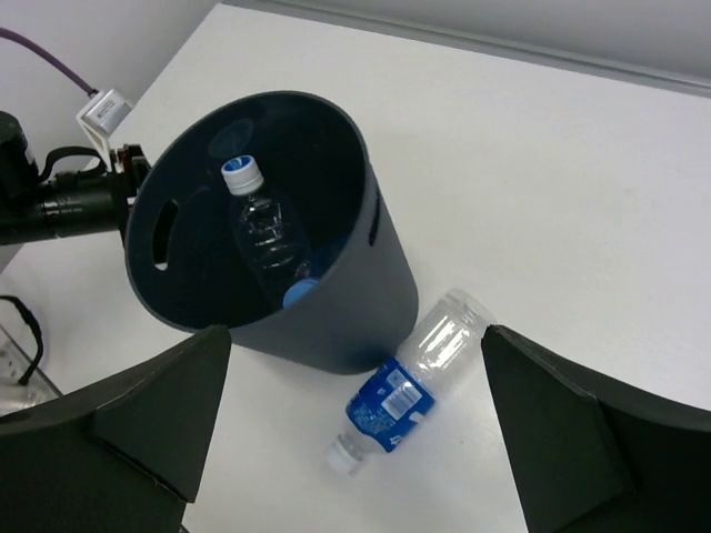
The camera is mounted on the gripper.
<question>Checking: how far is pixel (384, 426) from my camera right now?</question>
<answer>15.6 inches</answer>
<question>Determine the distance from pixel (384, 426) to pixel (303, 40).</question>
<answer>24.9 inches</answer>
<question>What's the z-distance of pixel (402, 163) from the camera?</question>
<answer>22.3 inches</answer>
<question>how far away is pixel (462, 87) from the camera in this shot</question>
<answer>23.0 inches</answer>
